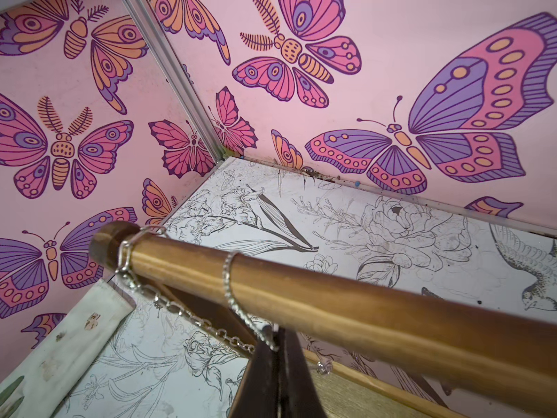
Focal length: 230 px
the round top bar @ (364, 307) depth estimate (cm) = 6.1
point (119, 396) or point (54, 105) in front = point (119, 396)
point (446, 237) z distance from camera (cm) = 31.5
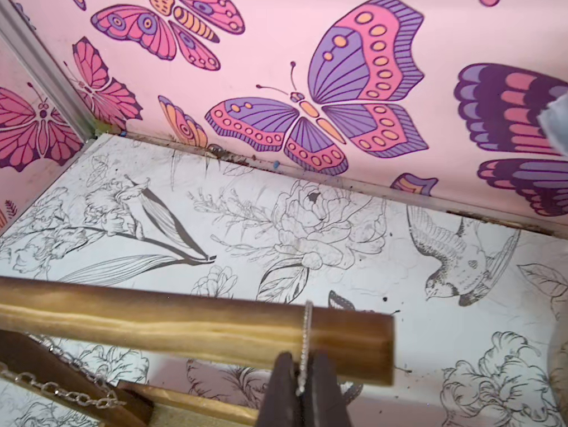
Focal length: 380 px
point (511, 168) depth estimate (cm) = 36.1
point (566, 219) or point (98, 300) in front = point (98, 300)
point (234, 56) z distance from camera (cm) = 42.1
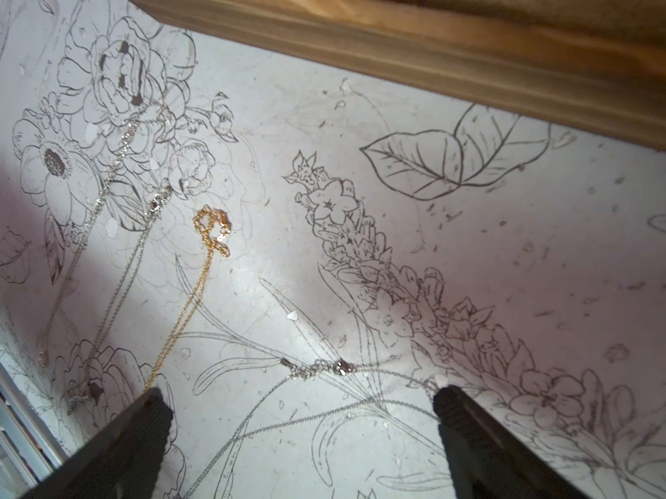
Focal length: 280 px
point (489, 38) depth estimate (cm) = 7.6
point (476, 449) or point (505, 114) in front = point (476, 449)
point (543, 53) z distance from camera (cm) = 7.4
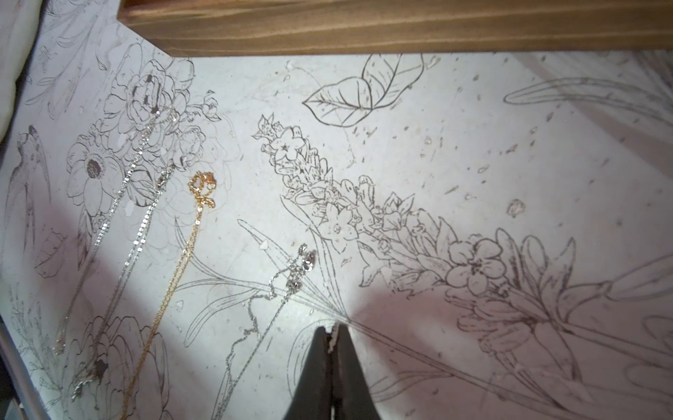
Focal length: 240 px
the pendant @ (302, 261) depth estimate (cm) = 12.6
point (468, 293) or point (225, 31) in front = point (468, 293)
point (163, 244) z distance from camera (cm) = 16.7
